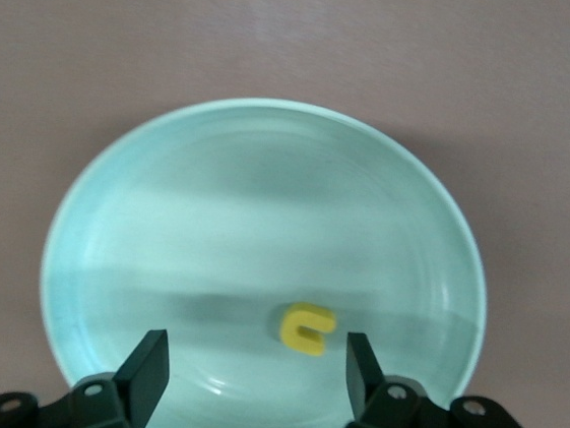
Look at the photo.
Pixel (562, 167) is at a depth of 174 mm.
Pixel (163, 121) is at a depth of 151 mm.
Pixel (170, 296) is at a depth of 201 mm.
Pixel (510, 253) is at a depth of 188 mm.
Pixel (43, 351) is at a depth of 221 mm.
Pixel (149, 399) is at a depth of 133 mm.
